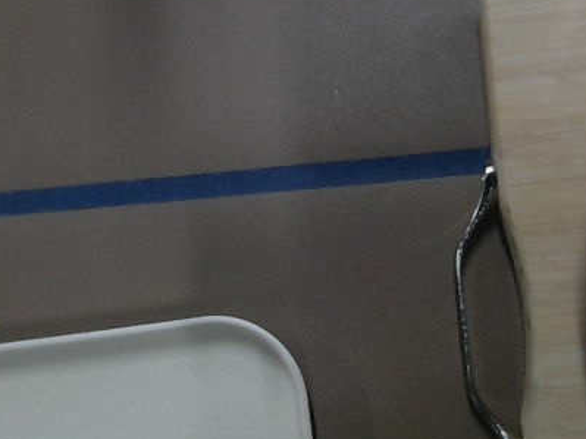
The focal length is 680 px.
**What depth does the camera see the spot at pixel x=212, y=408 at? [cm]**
26.4

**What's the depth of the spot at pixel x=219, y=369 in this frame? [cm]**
26.6

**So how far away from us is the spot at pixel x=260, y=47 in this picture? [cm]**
28.1

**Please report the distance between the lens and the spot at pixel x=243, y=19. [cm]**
28.4

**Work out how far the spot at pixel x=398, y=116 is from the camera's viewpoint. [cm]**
26.6

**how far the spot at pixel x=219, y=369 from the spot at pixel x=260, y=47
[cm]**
12.9

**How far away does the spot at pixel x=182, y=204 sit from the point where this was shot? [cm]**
27.9

